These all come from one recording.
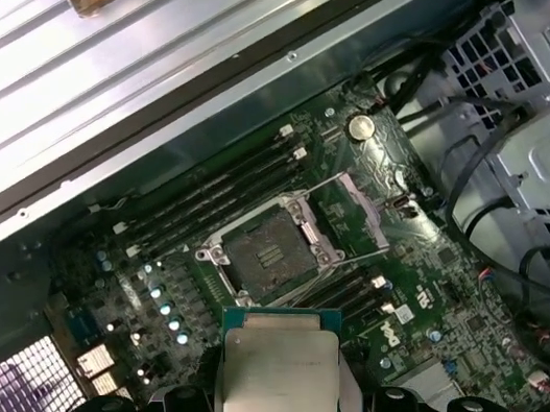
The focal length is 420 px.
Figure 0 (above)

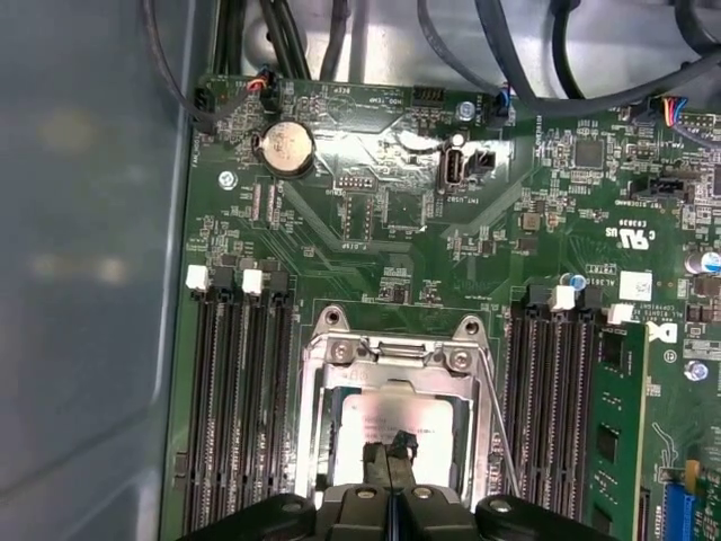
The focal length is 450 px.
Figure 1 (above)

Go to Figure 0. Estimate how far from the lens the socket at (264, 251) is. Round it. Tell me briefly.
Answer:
Approximately 33 centimetres.
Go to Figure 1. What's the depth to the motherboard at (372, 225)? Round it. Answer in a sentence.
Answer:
It's roughly 18 centimetres from the lens.
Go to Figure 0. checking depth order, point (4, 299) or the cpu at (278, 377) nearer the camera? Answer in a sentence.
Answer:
That would be the cpu at (278, 377).
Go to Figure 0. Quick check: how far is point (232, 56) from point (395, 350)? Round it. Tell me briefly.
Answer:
Roughly 27 centimetres in a straight line.
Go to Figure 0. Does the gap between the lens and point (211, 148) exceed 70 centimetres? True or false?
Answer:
false
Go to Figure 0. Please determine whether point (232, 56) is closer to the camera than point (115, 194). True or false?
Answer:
true
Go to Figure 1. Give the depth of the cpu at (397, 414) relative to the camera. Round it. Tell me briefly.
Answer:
About 17 centimetres.
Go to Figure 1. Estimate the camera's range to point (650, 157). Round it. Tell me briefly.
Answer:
18 centimetres, roughly.
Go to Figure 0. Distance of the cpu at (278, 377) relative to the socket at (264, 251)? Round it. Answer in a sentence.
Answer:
They're about 18 centimetres apart.
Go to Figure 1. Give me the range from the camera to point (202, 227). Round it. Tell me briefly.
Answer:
About 18 centimetres from the camera.
